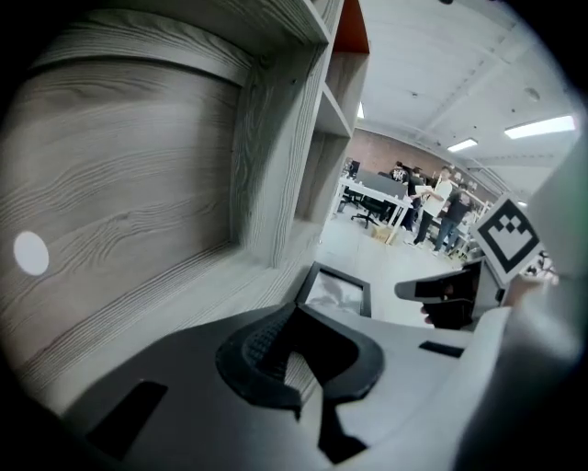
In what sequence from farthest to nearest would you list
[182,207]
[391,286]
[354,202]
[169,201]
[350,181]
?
[354,202], [350,181], [391,286], [182,207], [169,201]

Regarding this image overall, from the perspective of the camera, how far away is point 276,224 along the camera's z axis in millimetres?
202

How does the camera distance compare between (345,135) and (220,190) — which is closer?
(220,190)

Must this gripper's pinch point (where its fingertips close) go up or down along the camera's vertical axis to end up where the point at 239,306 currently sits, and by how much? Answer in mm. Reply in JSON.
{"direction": "down", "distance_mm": 41}

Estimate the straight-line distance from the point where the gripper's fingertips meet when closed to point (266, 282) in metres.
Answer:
0.110

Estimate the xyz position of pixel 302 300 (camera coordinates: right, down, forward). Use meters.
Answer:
(0.014, 0.090, 0.179)

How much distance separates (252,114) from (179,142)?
0.103 m

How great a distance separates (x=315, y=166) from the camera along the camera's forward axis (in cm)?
37.9

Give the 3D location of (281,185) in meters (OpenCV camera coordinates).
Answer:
(-0.014, -0.064, 0.175)

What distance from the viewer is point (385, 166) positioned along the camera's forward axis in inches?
149.94

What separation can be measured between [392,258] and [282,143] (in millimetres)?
397

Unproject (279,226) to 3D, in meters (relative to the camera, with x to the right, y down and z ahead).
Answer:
(-0.018, -0.012, 0.200)

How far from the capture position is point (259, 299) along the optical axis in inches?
7.09

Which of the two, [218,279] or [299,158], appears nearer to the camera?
[299,158]

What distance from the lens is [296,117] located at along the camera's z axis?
13.1 centimetres

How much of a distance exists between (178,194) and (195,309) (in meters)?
0.154

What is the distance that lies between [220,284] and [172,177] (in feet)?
0.532

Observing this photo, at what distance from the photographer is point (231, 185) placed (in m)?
0.221

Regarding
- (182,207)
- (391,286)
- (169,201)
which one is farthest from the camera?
(391,286)

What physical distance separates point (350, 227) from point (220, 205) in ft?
8.257

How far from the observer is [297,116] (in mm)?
131

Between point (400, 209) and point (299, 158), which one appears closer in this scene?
point (299, 158)

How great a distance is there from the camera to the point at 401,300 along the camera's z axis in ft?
0.703

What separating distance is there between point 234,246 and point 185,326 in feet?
0.550

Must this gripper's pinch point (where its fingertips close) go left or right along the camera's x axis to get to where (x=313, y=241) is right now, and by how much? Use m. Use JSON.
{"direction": "right", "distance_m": 0.045}

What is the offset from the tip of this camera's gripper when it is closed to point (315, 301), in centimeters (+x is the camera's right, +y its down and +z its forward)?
(2.5, 4.1, 7.3)

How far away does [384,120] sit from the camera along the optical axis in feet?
9.796
